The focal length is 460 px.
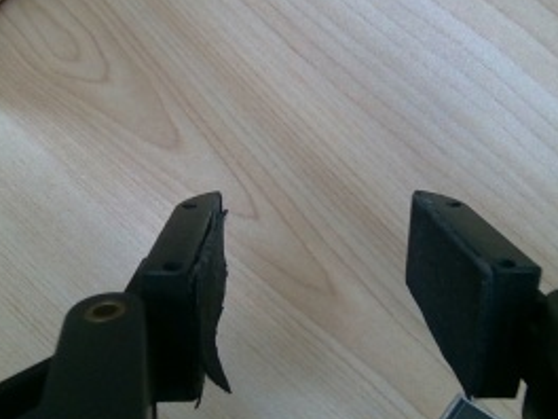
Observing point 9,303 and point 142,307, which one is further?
point 9,303

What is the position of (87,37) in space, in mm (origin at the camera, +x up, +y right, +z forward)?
(62, -69, 164)

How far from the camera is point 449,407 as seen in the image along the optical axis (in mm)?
166

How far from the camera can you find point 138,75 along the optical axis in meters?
0.164

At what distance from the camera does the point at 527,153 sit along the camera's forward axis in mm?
160

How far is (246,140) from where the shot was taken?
0.163 metres

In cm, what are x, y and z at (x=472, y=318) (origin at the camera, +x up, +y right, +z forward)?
(-1.8, 3.1, 7.5)

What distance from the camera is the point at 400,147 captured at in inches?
6.36

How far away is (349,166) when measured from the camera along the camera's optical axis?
6.40 inches

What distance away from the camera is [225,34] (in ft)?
0.531

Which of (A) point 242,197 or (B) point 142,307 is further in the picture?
(A) point 242,197

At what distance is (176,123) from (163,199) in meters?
0.028

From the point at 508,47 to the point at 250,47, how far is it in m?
0.090

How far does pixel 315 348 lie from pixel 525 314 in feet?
0.340

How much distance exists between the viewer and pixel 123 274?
168 mm

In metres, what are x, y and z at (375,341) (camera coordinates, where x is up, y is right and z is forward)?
(-0.047, 0.034, 0.166)

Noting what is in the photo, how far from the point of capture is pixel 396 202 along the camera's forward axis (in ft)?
0.534

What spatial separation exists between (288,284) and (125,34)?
0.107 meters

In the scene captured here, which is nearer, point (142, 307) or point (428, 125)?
point (142, 307)

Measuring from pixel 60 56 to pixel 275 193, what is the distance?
93 millimetres

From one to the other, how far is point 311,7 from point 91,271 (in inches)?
4.87
